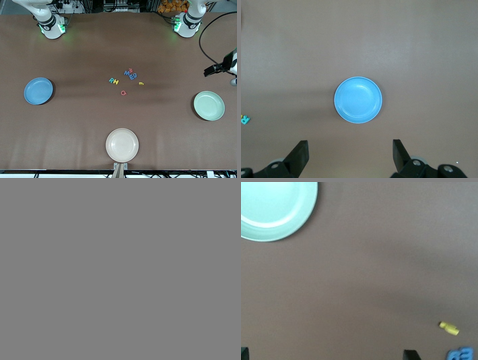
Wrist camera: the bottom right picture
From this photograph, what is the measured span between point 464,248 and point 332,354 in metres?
0.35

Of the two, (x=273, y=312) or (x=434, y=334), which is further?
(x=434, y=334)

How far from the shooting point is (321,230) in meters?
0.49

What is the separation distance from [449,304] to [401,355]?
5.96 inches

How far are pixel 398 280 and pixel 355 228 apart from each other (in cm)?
13.5

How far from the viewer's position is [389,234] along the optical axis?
501 millimetres

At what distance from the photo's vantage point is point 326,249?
0.50m

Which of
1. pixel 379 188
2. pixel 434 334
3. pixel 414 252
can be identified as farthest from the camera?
pixel 434 334

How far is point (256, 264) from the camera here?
0.50 m

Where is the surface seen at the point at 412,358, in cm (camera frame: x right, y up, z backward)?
(2.7, -4.5, -13.9)

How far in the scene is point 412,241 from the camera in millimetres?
509

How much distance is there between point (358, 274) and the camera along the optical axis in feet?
1.70

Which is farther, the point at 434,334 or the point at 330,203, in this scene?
the point at 434,334

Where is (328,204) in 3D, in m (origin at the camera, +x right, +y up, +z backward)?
(-0.058, 0.123, -0.477)

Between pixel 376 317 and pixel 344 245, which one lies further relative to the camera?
pixel 376 317

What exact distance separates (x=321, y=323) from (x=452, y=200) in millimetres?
352

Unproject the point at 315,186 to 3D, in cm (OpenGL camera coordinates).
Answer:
(-7.6, 14.6, -44.3)

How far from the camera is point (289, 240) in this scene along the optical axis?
489 millimetres

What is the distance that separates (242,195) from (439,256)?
38.8cm

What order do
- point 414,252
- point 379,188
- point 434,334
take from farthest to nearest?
1. point 434,334
2. point 414,252
3. point 379,188

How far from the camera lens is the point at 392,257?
0.52m

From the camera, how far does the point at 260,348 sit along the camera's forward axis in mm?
548

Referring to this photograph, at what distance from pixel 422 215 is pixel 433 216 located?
0.02 m
